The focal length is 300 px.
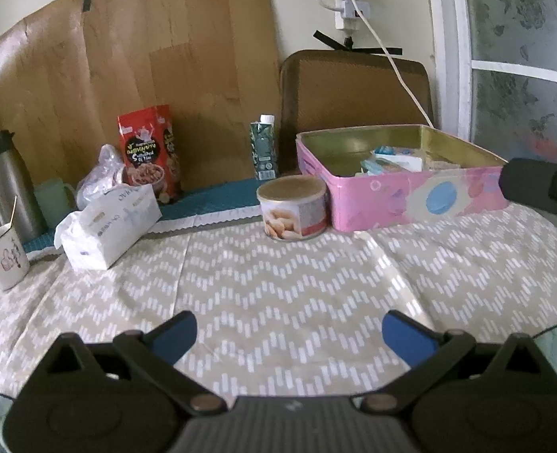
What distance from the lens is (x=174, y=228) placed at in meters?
0.414

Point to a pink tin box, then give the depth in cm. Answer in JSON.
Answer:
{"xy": [402, 200], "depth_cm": 33.1}

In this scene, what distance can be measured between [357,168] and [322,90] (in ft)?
0.599

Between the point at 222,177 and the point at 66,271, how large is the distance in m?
0.381

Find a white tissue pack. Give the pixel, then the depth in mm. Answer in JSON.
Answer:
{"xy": [107, 224], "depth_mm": 342}

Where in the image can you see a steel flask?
[1, 181]

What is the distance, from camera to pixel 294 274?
0.286 metres

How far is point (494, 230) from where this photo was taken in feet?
0.991

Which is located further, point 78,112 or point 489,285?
point 78,112

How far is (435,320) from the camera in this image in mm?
211

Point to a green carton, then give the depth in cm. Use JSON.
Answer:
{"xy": [263, 147], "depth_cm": 55.6}

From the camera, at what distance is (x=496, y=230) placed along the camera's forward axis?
0.993ft

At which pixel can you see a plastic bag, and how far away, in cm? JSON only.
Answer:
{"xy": [99, 171], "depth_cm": 53.3}

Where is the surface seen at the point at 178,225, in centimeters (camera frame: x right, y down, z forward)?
(-14.7, -0.2, 42.0)

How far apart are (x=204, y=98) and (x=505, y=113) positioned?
637 mm

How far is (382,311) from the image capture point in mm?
229

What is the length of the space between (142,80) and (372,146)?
0.505 m

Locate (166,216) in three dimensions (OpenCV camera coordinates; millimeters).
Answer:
(-181, -18, 457)

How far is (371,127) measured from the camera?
580mm

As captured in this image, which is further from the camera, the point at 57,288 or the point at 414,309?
the point at 57,288

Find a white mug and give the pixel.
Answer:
(3,254)

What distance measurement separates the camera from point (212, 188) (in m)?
0.568

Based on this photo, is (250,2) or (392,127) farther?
(392,127)
